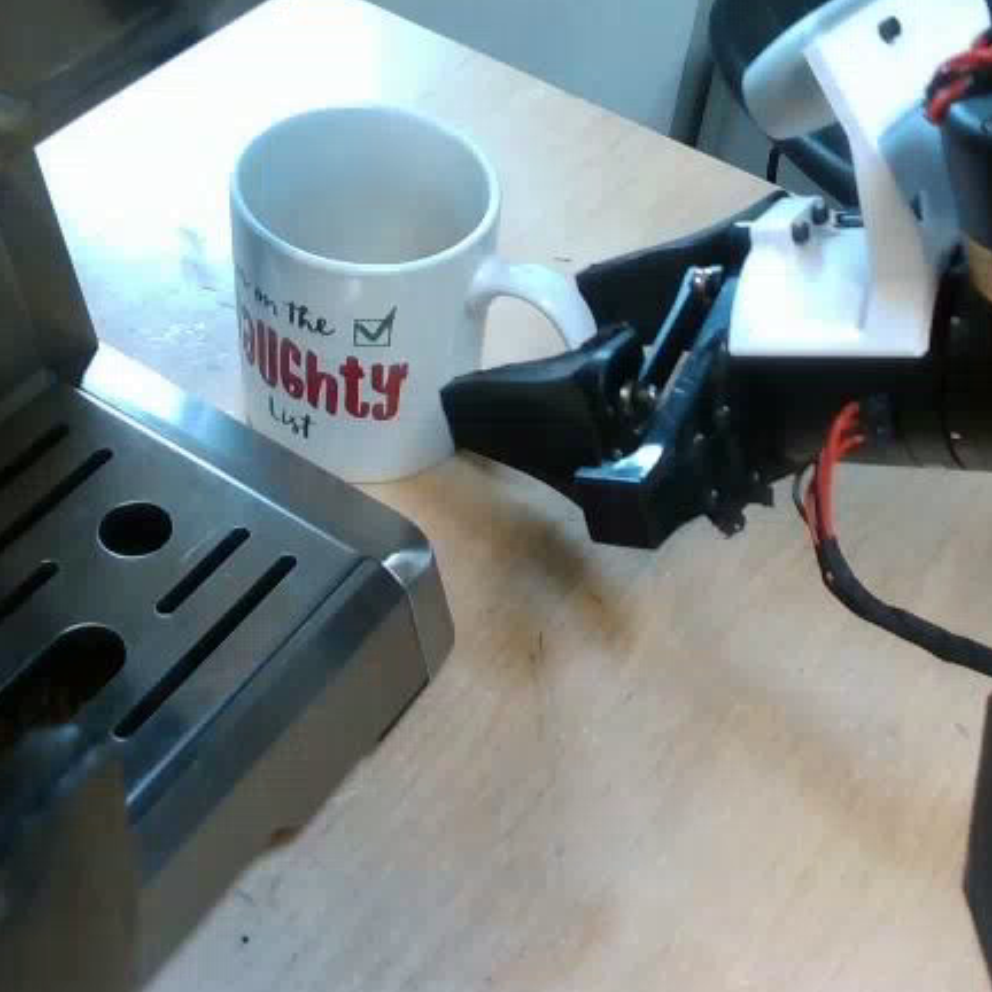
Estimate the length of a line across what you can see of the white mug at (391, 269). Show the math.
Actual span: about 10.1 cm
Endpoints: (241, 370), (501, 196)
Span in the image = sqrt((501 - 241)^2 + (370 - 196)^2) = 313 px
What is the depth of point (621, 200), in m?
0.578
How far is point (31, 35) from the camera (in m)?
0.187
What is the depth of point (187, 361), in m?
0.490
